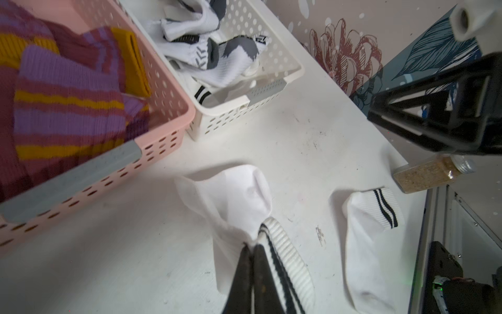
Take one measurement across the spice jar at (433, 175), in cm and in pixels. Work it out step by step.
Real span ~ 5.5 cm
Opposite edges: (428, 159), (437, 186)
Span in pixels = sqrt((437 - 428)**2 + (186 - 159)**2) = 28 px
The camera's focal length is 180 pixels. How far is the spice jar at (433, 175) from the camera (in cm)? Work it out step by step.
Depth = focal length * real span / span in pixels = 180 * 5.5 / 28 = 35.4 cm
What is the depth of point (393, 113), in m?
0.17
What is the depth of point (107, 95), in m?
0.20
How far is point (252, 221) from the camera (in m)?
0.24
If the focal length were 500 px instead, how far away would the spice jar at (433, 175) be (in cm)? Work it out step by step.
Depth = focal length * real span / span in pixels = 500 * 5.5 / 28 = 98.2 cm
